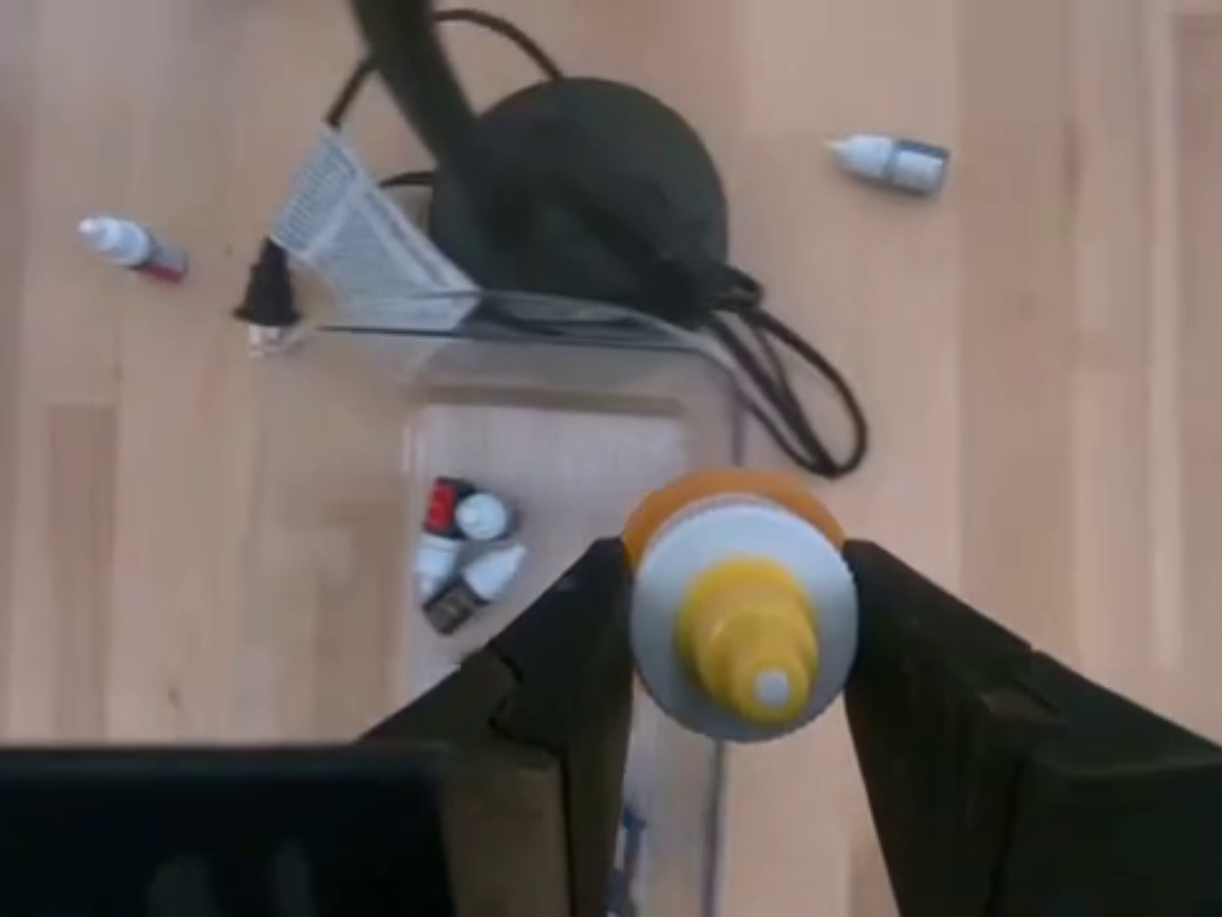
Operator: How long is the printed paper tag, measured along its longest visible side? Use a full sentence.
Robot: The real-world length of the printed paper tag comes to approximately 8.2 cm.
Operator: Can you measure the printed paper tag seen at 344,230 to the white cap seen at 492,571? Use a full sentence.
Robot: The distance of the printed paper tag seen at 344,230 from the white cap seen at 492,571 is about 15.0 cm.
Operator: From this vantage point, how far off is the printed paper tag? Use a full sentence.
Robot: The camera is separated from the printed paper tag by 32.8 cm.
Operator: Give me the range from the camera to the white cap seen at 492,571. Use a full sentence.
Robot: The range from the camera to the white cap seen at 492,571 is 34.8 cm.
